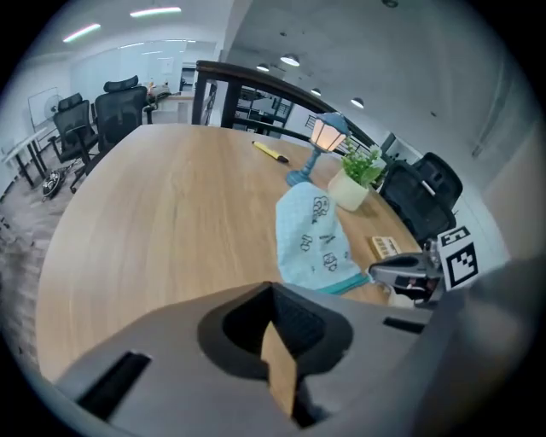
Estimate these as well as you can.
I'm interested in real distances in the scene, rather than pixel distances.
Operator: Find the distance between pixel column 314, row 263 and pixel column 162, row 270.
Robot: About 18.7cm
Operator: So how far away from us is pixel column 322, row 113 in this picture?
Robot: About 58.0cm
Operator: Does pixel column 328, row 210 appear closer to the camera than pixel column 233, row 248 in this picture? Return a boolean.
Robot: False
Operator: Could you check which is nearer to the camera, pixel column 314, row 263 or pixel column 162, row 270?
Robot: Pixel column 162, row 270
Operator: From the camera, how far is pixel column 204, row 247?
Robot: About 14.3cm
